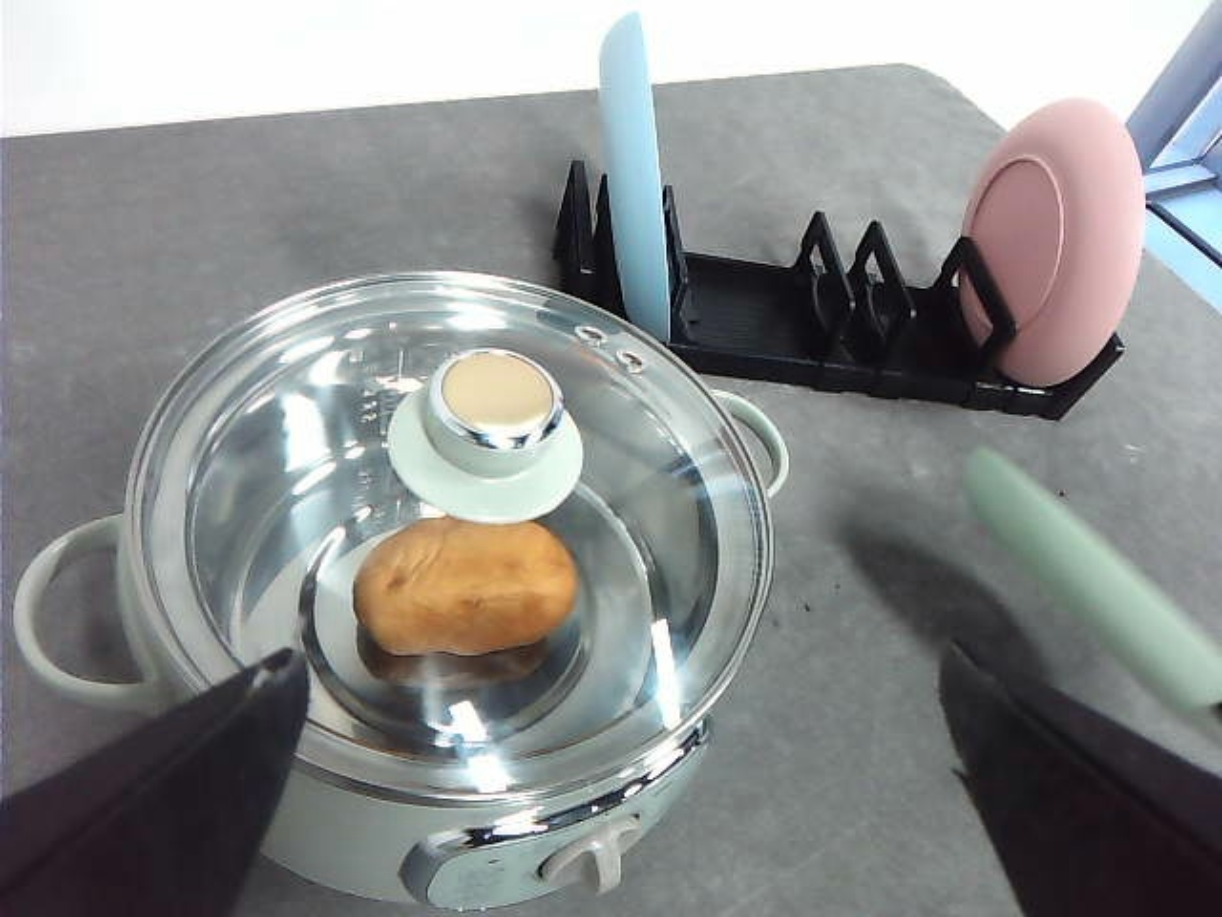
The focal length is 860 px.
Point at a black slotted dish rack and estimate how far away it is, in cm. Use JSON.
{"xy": [841, 335], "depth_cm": 61.3}
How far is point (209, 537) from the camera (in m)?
0.335
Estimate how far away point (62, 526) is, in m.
0.436
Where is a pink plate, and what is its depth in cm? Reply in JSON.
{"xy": [1054, 237], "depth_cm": 57.1}
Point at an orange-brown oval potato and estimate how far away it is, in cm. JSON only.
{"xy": [463, 587], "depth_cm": 35.9}
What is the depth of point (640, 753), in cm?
29.9
